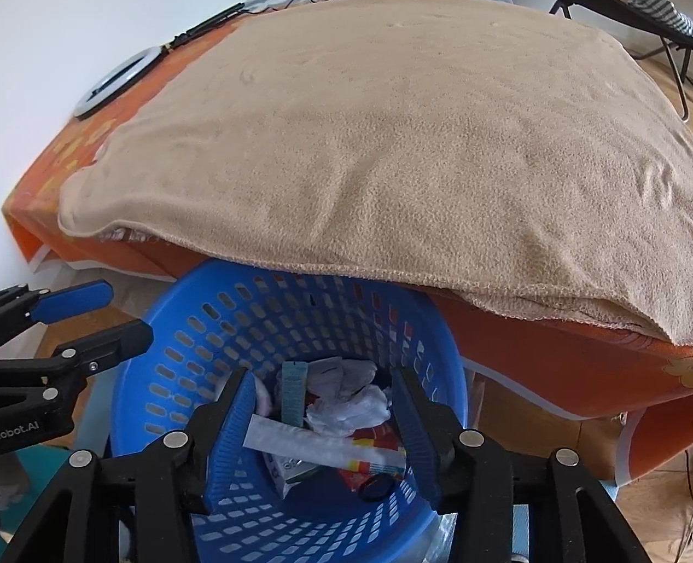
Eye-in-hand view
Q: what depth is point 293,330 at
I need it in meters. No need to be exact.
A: The camera is 0.35m from point 293,330.
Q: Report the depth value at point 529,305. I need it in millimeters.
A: Maybe 138mm.
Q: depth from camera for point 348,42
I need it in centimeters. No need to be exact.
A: Roughly 30cm from the viewpoint.
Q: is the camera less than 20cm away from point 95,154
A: no
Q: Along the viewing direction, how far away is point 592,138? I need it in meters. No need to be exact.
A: Looks like 0.18m.
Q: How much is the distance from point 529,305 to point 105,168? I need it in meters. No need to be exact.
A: That's roughly 0.38m.
